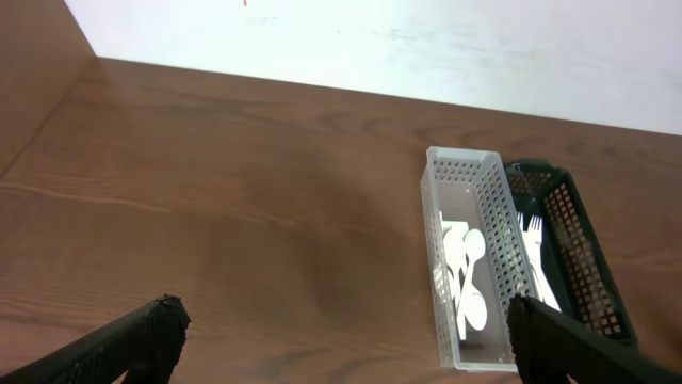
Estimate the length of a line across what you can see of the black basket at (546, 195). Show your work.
Physical size ≈ 8.8 cm
Opposite edges: (543, 266), (598, 243)
Size in pixels = √((598 - 543)² + (266 - 243)²) = 60 px
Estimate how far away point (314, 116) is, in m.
0.719
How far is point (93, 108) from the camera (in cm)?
67.7
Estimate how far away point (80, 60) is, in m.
0.711
